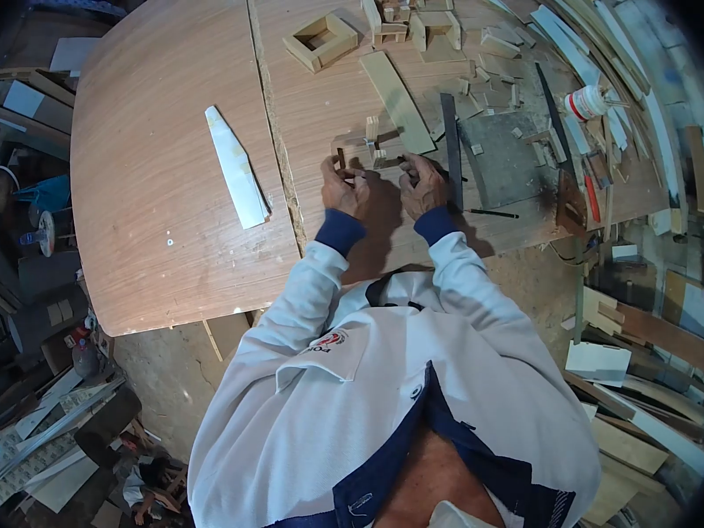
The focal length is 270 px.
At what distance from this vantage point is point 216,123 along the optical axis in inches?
18.97

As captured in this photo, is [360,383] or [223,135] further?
[223,135]

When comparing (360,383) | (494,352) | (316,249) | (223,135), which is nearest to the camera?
(360,383)

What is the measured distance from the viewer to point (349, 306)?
0.40 meters

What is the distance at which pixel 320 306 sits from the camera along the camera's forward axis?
0.38m

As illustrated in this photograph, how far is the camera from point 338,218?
1.300 ft

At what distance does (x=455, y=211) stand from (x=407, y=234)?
10.9 centimetres

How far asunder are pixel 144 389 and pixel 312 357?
2200mm

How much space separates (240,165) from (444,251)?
42.3 centimetres

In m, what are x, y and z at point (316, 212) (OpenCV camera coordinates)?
(-0.070, -0.101, 0.524)

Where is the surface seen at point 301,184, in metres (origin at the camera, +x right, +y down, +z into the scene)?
(-0.100, -0.159, 0.515)

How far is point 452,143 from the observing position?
0.47 m

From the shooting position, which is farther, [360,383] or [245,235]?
[245,235]

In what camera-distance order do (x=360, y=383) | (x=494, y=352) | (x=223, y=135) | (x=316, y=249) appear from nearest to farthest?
(x=360, y=383)
(x=494, y=352)
(x=316, y=249)
(x=223, y=135)

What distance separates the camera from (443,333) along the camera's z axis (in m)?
0.26

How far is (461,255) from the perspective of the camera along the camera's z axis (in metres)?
0.39

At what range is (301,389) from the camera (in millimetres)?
226

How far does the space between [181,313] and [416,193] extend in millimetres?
597

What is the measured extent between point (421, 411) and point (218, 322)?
104.0 centimetres

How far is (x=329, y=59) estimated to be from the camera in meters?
0.45

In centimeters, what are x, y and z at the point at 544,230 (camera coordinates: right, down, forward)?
(44.8, -8.1, 51.0)

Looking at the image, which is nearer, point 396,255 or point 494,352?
point 494,352

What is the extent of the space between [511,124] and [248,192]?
0.56 m
